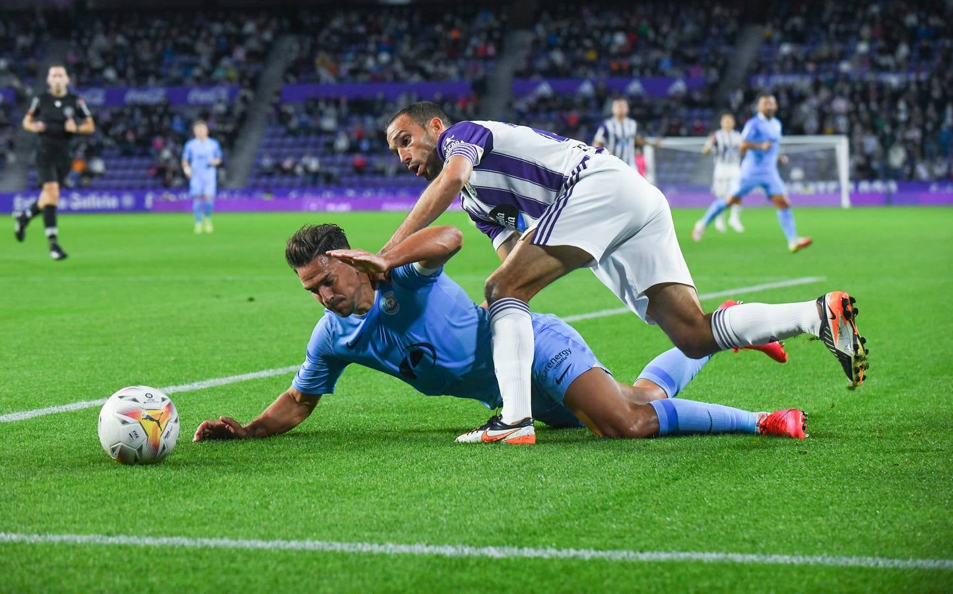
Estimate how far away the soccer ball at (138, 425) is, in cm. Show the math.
Endpoints: (97, 425), (179, 425)
Real size ≈ 31.1 cm
Apparent size = 179 − 97 = 82 px
Focal length ≈ 1150 px
Depth = focal length × real size / apparent size = 1150 × 31.1 / 82 = 436.2 cm
